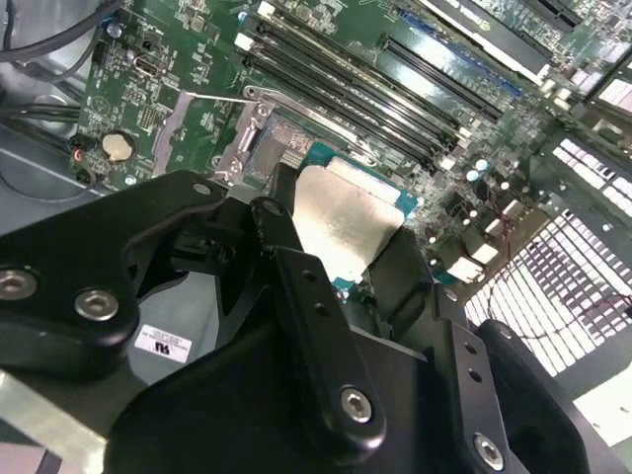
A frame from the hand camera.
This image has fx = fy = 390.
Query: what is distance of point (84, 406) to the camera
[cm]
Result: Approx. 5.6 centimetres
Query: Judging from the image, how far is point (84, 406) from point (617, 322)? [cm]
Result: Approx. 22.6 centimetres
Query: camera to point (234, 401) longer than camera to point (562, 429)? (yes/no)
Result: No
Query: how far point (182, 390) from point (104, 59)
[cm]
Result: Approx. 25.5 centimetres
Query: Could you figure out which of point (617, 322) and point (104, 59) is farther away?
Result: Point (104, 59)
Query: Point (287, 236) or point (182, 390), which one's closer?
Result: Point (182, 390)
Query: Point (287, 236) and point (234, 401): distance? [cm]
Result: Approx. 4.7 centimetres
